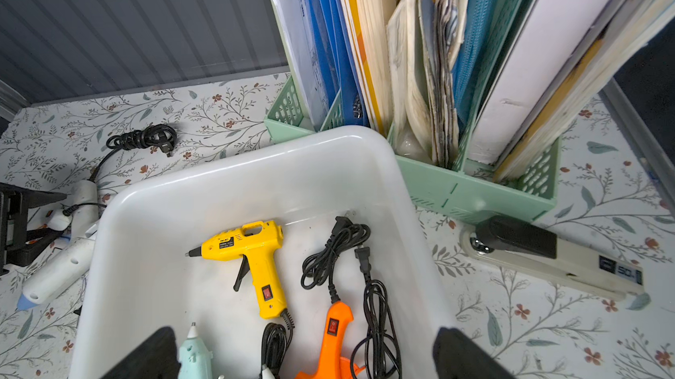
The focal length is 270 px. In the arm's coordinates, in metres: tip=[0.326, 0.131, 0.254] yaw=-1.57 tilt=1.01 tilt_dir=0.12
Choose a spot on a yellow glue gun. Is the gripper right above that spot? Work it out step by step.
Yellow glue gun: pixel (248, 244)
Spot straight below the gripper: (350, 354)
Gap right in the picture ≈ -0.120 m
Gap up in the picture ≈ 0.113 m
Picture right, in the arm's axes = (cos(yaw), sin(yaw)) = (cos(-1.57), sin(-1.57)) = (0.001, -1.000)
Picture up, in the arm's axes = (-sin(yaw), cos(yaw)) = (1.000, 0.001)
Move = gap right × picture right + gap up × picture up = -0.120 × (0.001, -1.000) + 0.113 × (1.000, 0.001) = (0.113, 0.120) m
Goal = tip + move = (0.326, 0.131) + (0.113, 0.120) = (0.439, 0.251) m
Length of the move = √(0.113² + 0.120²) = 0.165 m
Lined up (within 0.02 m)? 0.165 ≥ 0.02, so no
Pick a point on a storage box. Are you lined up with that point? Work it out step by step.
Storage box: pixel (331, 173)
Spot straight below the gripper: (350, 354)
Gap right in the picture ≈ -0.006 m
Gap up in the picture ≈ 0.171 m
Picture right, in the arm's axes = (cos(yaw), sin(yaw)) = (cos(-1.57), sin(-1.57)) = (0.001, -1.000)
Picture up, in the arm's axes = (-sin(yaw), cos(yaw)) = (1.000, 0.001)
Move = gap right × picture right + gap up × picture up = -0.006 × (0.001, -1.000) + 0.171 × (1.000, 0.001) = (0.171, 0.006) m
Goal = tip + move = (0.326, 0.131) + (0.171, 0.006) = (0.497, 0.137) m
Length of the move = √(0.171² + 0.006²) = 0.171 m
Lined up (within 0.02 m)? 0.171 ≥ 0.02, so no
